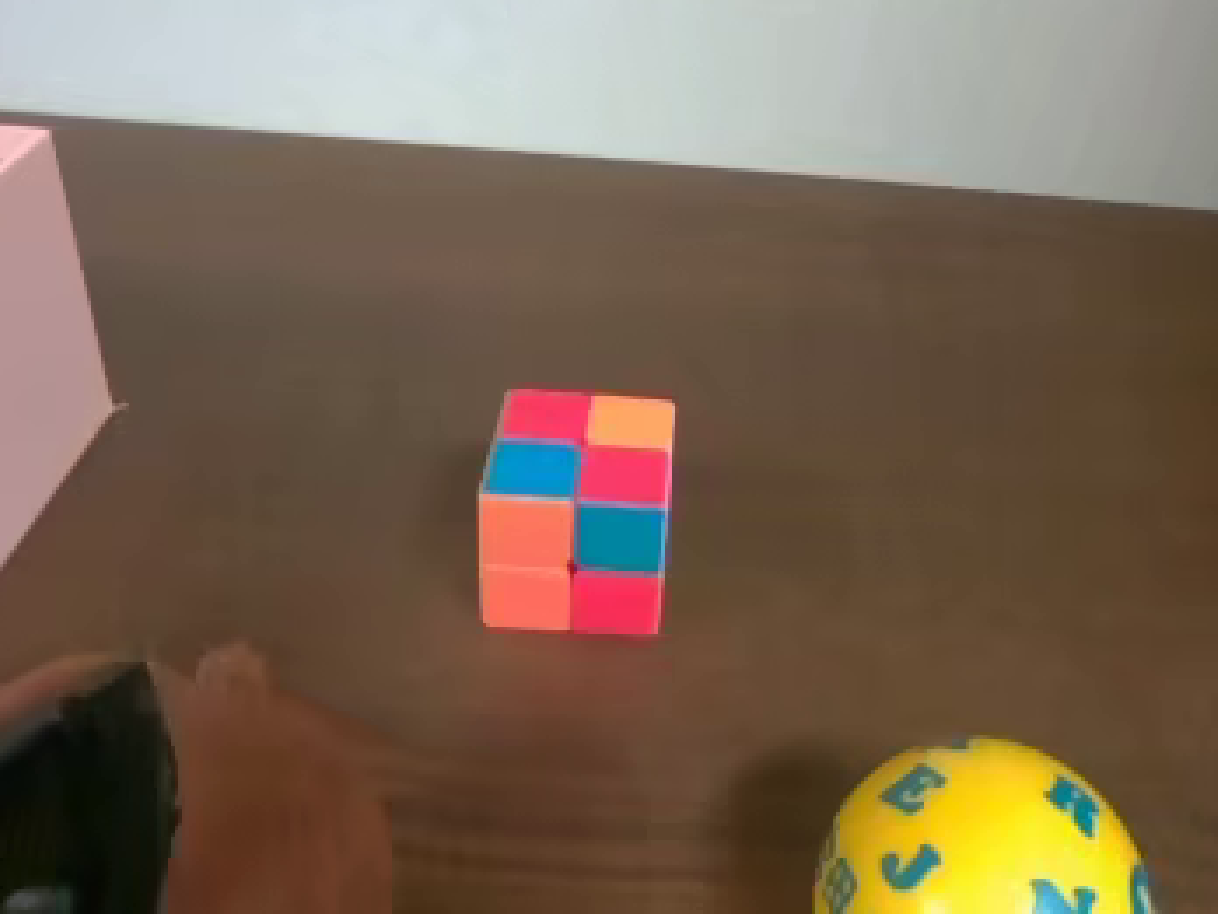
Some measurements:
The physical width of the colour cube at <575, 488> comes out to 50 mm.
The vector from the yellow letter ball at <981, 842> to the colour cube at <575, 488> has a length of 141 mm.
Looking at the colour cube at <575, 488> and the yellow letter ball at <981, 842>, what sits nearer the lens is the yellow letter ball.
